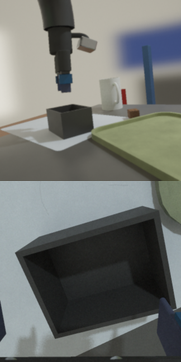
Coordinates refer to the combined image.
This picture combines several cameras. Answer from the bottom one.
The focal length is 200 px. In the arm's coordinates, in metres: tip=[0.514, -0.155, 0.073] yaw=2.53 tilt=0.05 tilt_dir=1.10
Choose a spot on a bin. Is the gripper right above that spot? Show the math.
Bin: at (100, 271)
Where the gripper would land: (90, 262)
Error right in the image ~ 0.010 m
Error up in the image ~ -0.010 m
Image right, in the arm's axes = (cos(yaw), sin(yaw)) = (cos(2.53), sin(2.53)) = (-0.819, 0.574)
Image up, in the arm's axes = (-sin(yaw), cos(yaw)) = (-0.574, -0.819)
Move = error right * image right + error up * image up = 0.010 * (-0.819, 0.574) + (-0.010) * (-0.574, -0.819) = (-0.002, 0.014) m
Goal = tip + move = (0.514, -0.155) + (-0.002, 0.014) = (0.512, -0.141) m
Length of the move = sqrt((-0.002)**2 + 0.014**2) = 0.014 m
Lined up (within 0.02 m)? 0.014 < 0.02, so yes
